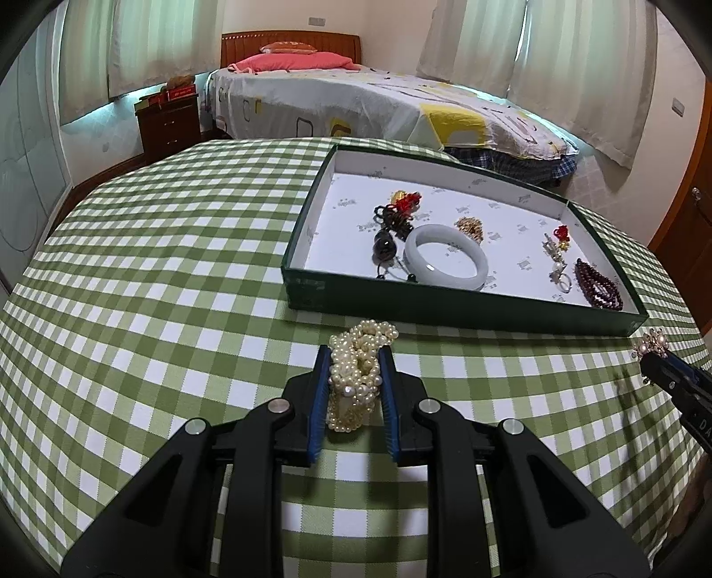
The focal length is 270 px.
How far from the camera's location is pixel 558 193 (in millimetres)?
1310

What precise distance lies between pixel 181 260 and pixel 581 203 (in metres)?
1.913

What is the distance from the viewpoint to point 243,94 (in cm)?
96.7

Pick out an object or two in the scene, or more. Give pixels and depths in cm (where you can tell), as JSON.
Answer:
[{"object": "green-checked cloth", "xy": [147, 311], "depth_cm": 14.7}, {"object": "tray", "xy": [445, 307], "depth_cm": 15.1}, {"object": "pearl strand", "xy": [358, 372]}]

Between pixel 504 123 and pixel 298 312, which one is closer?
pixel 298 312

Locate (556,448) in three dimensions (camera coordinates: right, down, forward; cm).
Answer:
(12.2, 9.7, 10.9)

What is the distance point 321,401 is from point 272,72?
184.1 centimetres

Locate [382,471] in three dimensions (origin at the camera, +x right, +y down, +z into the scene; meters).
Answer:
(0.013, 0.085, 0.106)

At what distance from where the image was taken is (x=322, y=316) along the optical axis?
163 millimetres

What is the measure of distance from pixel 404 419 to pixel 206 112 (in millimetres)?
2380

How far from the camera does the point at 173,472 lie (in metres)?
0.048

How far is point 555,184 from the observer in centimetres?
129.5

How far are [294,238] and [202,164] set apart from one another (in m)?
0.271

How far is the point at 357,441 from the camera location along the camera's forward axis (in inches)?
4.53

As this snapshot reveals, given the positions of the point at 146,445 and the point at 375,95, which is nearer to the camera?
the point at 146,445

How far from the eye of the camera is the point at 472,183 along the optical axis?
295 millimetres

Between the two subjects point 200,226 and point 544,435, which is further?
point 200,226

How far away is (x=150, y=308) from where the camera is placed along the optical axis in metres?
0.150
